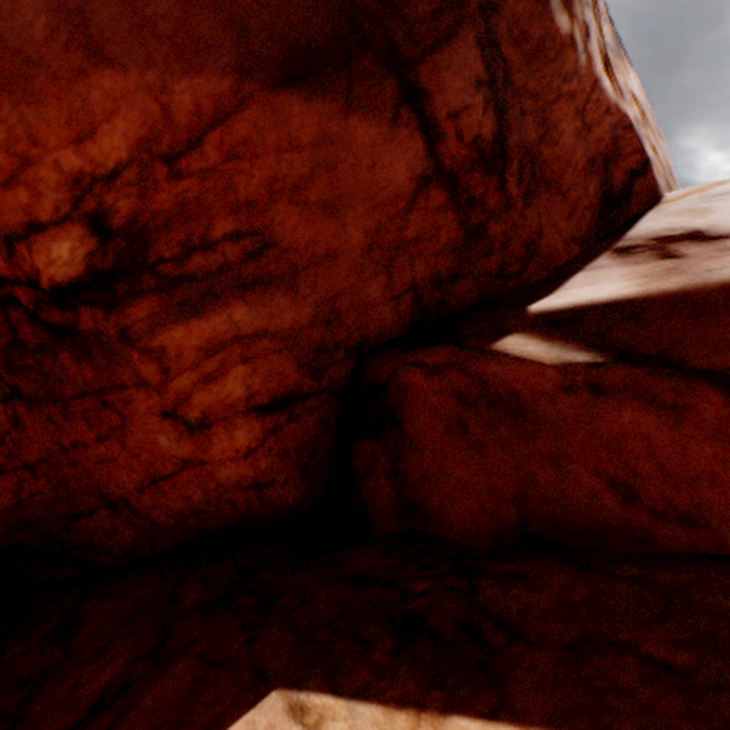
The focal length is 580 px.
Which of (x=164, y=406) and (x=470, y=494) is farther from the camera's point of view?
(x=164, y=406)

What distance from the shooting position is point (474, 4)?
538 cm

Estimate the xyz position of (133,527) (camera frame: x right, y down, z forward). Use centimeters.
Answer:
(-254, 175, 623)

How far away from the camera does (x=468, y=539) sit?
5.02 metres

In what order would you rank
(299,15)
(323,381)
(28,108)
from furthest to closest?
(323,381)
(299,15)
(28,108)

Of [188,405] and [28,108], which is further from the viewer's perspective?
[188,405]

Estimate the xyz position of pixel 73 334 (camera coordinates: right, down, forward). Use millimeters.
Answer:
(-2696, -290, 5105)

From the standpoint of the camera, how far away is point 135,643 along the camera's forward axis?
485cm

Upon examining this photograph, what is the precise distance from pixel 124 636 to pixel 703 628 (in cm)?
430

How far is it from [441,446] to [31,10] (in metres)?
4.86

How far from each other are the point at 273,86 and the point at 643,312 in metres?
3.78

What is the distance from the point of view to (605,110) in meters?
7.54

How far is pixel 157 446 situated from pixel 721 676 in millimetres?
4665

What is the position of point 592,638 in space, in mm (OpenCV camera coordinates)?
(1381, 1677, 3902)

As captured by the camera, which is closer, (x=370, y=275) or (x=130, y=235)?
(x=130, y=235)

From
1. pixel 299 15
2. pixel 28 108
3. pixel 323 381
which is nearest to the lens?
pixel 28 108

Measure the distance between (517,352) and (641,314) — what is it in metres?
1.12

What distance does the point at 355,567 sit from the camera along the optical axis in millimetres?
4933

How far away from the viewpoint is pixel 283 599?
15.4 feet

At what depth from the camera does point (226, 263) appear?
485 cm

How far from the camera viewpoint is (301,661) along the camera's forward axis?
4.11 meters

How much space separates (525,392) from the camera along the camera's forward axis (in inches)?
199

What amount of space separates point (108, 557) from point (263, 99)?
504 cm
